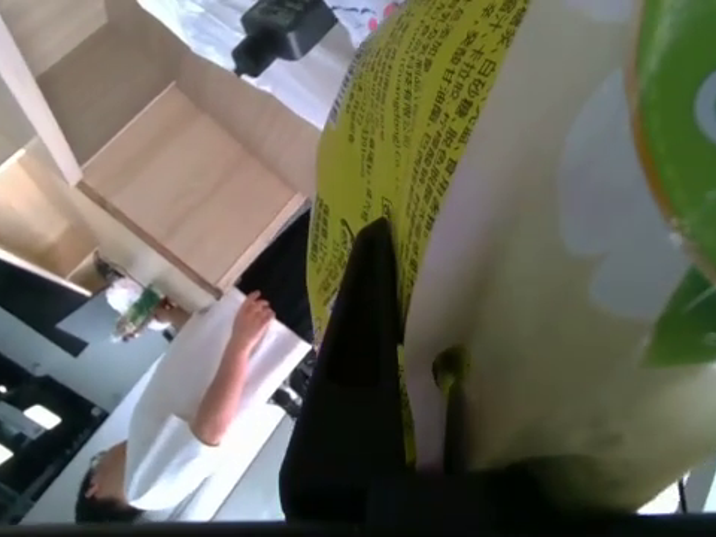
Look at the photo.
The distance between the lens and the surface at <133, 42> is 82.3 centimeters.
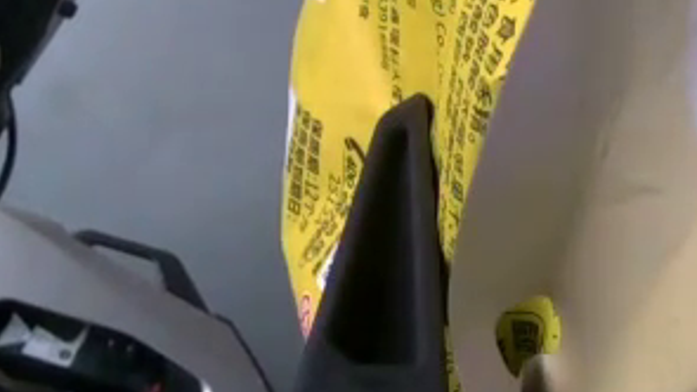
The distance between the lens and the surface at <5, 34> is 39.1 centimeters.
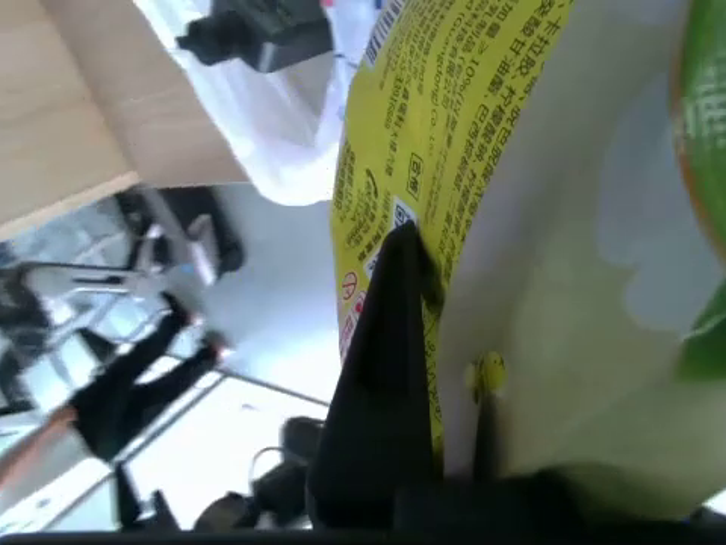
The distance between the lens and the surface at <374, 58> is 14.7 centimeters.
